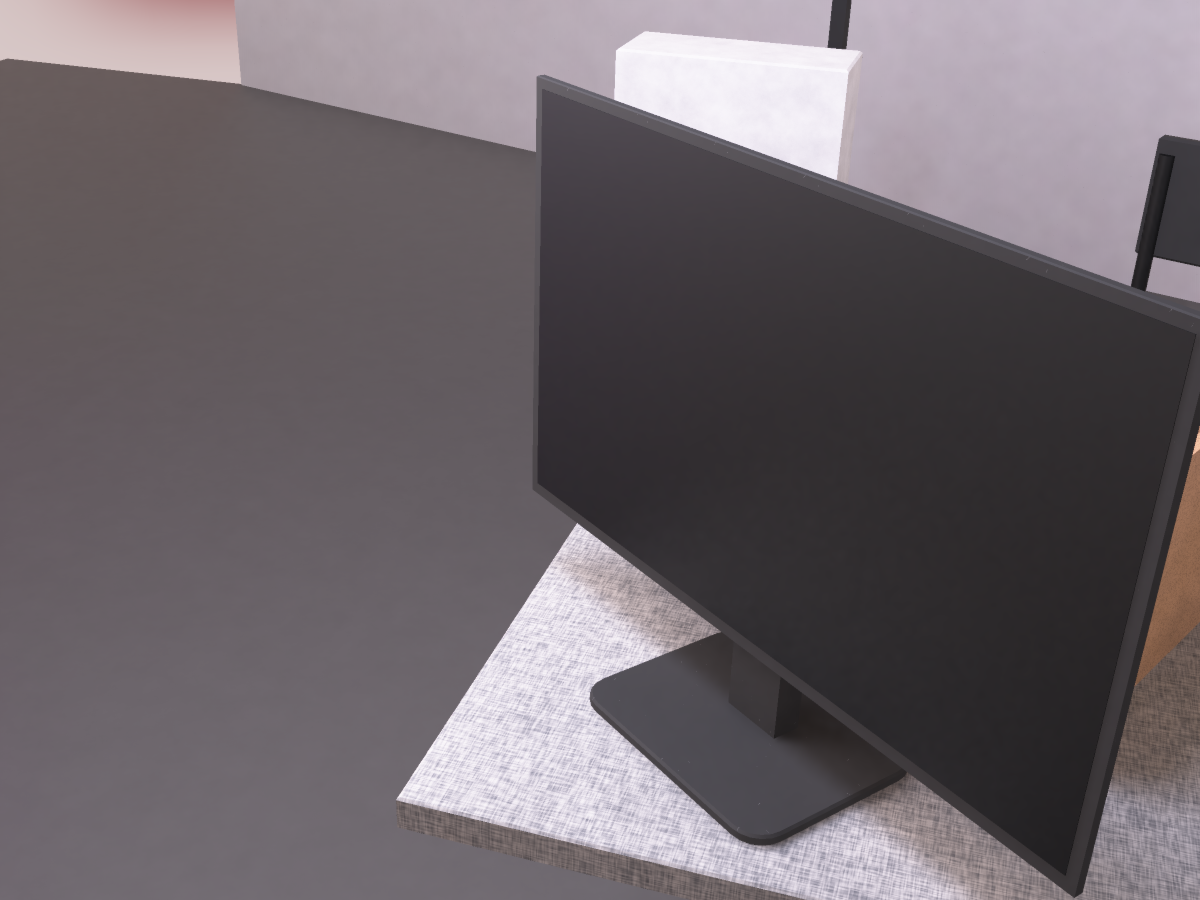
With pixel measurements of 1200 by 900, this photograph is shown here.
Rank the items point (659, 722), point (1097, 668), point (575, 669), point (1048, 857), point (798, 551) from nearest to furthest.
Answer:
point (1097, 668) → point (1048, 857) → point (798, 551) → point (659, 722) → point (575, 669)

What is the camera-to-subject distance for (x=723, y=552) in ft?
3.528

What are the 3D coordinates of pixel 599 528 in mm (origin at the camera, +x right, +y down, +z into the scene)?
(0, 68, 1217)

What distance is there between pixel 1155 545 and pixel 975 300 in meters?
0.169

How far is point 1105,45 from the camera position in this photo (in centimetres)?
408.0

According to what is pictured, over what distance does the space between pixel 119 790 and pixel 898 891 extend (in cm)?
152.6

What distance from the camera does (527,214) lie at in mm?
4739

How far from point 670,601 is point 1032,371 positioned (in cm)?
55.5

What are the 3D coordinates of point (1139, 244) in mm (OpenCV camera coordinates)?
(992, -378, 2598)

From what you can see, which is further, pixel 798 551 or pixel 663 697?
pixel 663 697

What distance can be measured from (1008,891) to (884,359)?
0.386 metres

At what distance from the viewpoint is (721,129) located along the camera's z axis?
2.380 m

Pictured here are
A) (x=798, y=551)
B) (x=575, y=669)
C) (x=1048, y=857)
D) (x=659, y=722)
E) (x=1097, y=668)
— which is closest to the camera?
(x=1097, y=668)

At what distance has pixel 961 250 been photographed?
2.660 ft

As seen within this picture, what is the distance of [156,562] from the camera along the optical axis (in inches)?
107.65

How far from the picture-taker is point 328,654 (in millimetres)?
2484

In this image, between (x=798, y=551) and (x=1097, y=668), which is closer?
(x=1097, y=668)

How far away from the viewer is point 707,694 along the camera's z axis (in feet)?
3.758

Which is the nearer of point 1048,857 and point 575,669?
point 1048,857

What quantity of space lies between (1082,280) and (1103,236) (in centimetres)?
379.6

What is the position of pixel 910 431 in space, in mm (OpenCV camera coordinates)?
(193, -12, 880)

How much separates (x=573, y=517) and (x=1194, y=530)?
52.1 cm

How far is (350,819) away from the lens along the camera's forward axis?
6.938 feet
